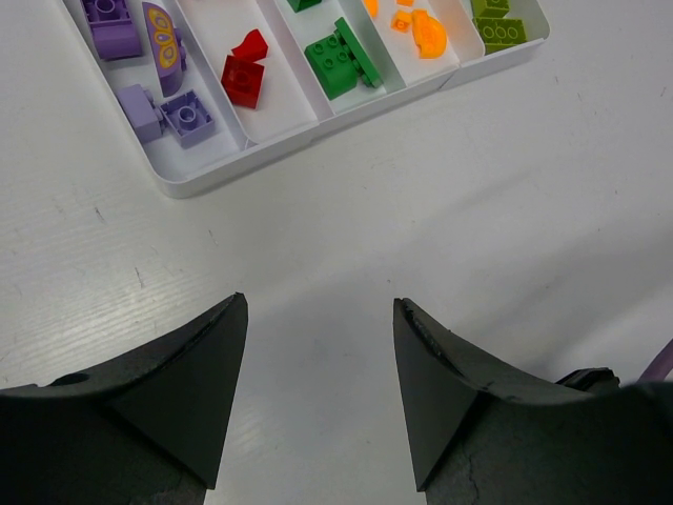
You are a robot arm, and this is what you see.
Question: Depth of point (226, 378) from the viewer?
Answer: 122 millimetres

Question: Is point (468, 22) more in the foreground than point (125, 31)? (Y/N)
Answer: N

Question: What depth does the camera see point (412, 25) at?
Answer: 426 millimetres

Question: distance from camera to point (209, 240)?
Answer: 341 millimetres

